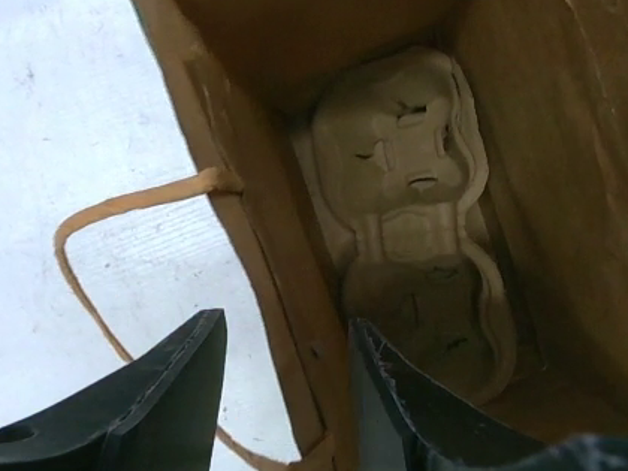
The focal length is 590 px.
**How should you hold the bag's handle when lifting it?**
Grip it gently to avoid tearing it.

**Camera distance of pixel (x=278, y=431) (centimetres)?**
42.1

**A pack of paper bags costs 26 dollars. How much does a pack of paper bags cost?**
26 dollars

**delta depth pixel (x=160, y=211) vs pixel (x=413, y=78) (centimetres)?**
5.6

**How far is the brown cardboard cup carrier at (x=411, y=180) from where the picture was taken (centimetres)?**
38.2

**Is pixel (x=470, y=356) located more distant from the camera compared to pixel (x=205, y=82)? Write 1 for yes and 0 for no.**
1

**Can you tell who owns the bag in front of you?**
No, I can't tell who owns it from the photo.

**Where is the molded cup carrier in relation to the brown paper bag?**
The molded cup carrier is inside the brown paper bag, at the bottom.

